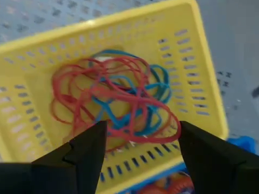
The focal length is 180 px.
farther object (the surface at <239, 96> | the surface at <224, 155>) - the surface at <239, 96>
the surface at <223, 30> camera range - 15 in
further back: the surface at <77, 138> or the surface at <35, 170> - the surface at <77, 138>
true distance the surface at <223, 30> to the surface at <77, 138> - 16 in
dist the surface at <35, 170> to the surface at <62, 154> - 1 in
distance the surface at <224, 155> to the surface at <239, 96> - 16 in
